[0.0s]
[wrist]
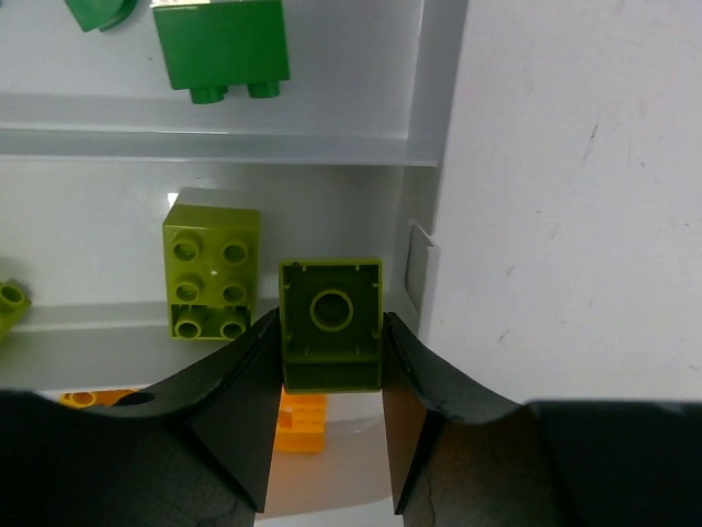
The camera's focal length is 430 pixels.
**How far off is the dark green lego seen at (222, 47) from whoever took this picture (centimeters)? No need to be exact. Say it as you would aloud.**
Eleven centimetres.

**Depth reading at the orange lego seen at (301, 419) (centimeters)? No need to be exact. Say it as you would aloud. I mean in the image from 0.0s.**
Twenty-one centimetres.

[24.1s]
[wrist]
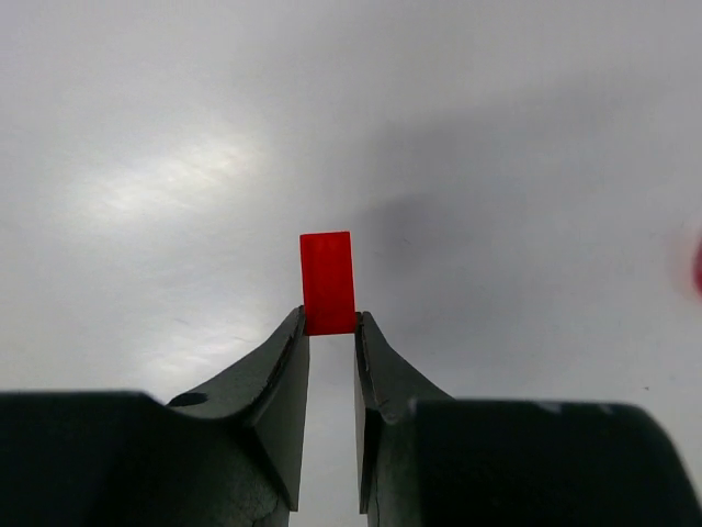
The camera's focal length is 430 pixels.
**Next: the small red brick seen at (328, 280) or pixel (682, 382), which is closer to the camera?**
The small red brick seen at (328, 280).

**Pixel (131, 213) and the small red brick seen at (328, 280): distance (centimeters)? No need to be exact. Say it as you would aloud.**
Twelve centimetres.

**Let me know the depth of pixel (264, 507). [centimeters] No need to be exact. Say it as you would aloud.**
Seven centimetres.

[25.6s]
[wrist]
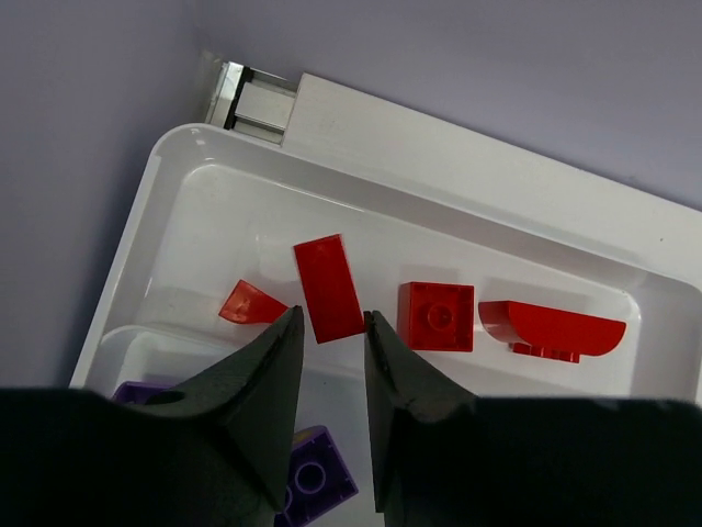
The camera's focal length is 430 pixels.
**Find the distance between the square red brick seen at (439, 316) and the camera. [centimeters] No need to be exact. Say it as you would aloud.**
Twenty-one centimetres.

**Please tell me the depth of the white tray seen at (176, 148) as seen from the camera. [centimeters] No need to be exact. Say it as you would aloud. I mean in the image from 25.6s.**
Nineteen centimetres.

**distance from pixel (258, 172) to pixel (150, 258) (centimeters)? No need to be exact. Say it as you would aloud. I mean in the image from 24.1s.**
Seven centimetres.

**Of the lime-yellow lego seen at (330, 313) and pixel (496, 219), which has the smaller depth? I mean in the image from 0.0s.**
The lime-yellow lego seen at (330, 313).

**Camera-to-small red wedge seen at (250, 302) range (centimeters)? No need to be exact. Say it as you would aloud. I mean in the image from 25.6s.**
Twenty centimetres.

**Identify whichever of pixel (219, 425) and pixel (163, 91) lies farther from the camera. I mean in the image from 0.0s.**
Pixel (163, 91).

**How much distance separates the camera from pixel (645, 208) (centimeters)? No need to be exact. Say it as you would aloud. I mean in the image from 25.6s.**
Twenty-six centimetres.

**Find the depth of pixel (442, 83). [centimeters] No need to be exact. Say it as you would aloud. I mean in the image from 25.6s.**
Twenty-two centimetres.

